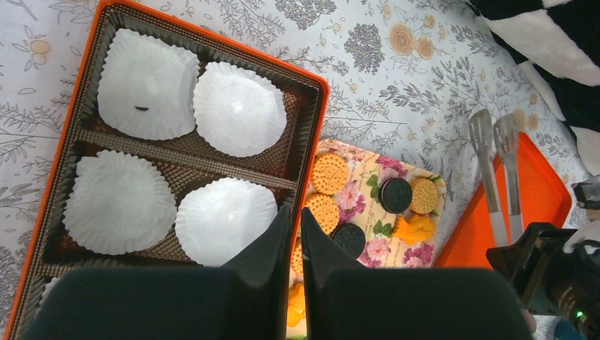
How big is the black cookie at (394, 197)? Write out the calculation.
True size ~ 4.5 cm
Opposite edges: (391, 213), (399, 178)
Apparent size = sqrt((399 - 391)**2 + (213 - 178)**2) = 36 px
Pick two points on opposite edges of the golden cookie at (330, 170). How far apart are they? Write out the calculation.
True size ~ 4.7 cm
Opposite edges: (323, 193), (336, 154)
Apparent size = sqrt((336 - 323)**2 + (193 - 154)**2) = 41 px
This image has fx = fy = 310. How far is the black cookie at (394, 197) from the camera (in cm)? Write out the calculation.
Depth = focal length * true size / apparent size = 310 * 4.5 / 36 = 38.8 cm
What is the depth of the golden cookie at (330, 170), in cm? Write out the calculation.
Depth = focal length * true size / apparent size = 310 * 4.7 / 41 = 35.5 cm
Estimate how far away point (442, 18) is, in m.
0.424
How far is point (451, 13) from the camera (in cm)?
43.0
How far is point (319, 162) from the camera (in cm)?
34.4
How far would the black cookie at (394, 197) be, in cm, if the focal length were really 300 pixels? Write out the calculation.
Depth = focal length * true size / apparent size = 300 * 4.5 / 36 = 37.5 cm
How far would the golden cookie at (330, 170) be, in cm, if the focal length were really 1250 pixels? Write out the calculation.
Depth = focal length * true size / apparent size = 1250 * 4.7 / 41 = 143.3 cm
